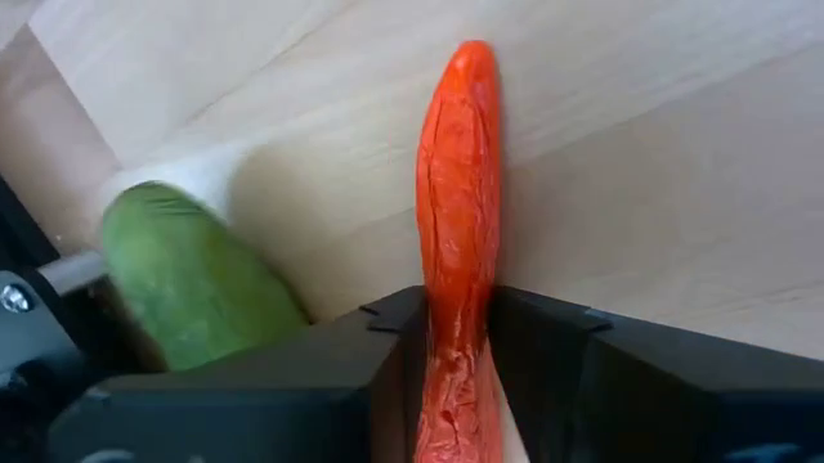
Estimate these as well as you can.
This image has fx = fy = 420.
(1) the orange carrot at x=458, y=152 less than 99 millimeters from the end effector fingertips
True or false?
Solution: True
